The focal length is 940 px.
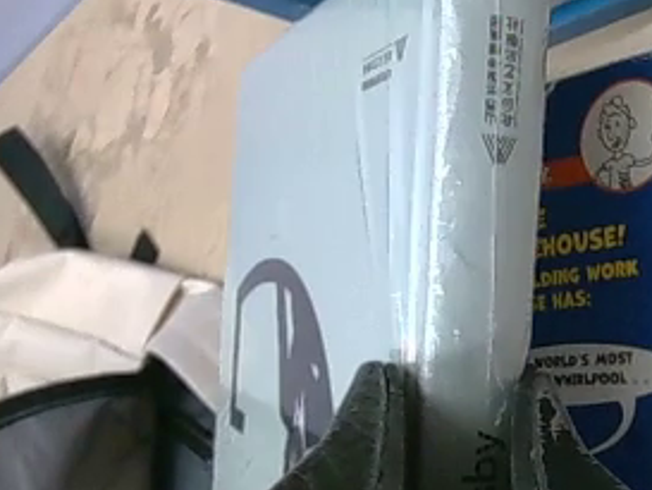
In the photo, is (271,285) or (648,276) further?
(271,285)

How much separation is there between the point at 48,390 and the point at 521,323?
14.10 inches

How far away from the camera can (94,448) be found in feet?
1.524

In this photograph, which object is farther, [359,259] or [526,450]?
[359,259]

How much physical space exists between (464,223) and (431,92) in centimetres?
1.9

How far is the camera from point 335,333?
0.558 ft

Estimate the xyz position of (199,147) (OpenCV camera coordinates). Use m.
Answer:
(-0.065, -0.051, 0.516)

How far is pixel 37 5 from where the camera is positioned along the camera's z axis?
713 millimetres

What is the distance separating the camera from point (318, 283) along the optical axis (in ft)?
0.591

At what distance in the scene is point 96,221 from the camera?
60.8cm

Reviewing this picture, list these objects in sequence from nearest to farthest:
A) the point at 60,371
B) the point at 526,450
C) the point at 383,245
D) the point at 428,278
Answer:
the point at 526,450 < the point at 428,278 < the point at 383,245 < the point at 60,371

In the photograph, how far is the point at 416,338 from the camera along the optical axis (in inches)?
4.91

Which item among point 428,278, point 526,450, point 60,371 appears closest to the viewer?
point 526,450

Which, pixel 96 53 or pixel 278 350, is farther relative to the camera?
pixel 96 53

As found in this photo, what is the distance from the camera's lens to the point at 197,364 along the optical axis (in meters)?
0.466

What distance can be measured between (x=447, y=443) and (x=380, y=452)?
0.067 ft

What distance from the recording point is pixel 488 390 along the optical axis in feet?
0.398

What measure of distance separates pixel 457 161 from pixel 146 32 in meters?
0.488

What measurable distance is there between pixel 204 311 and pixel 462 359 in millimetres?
375

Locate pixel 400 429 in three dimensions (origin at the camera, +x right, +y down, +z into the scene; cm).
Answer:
(0.9, 2.2, 11.3)

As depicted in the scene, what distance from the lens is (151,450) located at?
0.484 metres

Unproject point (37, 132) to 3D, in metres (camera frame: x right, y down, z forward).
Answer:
(-0.199, -0.078, 0.699)

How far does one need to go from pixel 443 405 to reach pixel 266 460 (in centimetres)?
9.3
